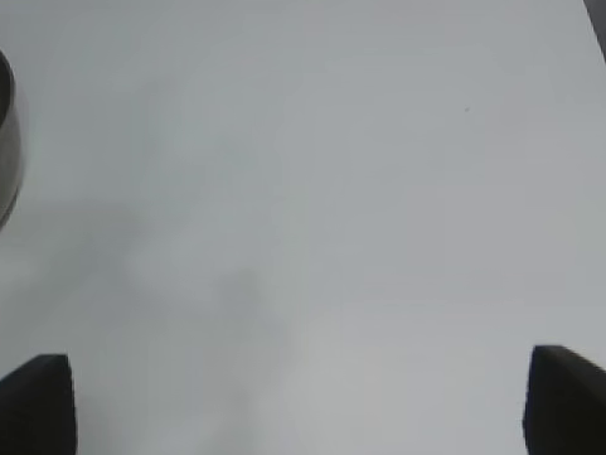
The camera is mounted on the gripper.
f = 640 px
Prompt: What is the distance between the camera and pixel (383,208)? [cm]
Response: Around 45.2 centimetres.

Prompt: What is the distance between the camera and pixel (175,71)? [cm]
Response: Around 55.1 centimetres.

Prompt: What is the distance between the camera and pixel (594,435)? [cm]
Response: Around 10.0 centimetres.

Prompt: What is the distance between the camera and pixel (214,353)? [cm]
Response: Around 37.2 centimetres.

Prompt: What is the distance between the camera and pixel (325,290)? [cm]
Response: Around 40.5 centimetres.

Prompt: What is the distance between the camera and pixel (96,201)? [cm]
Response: Around 44.9 centimetres.

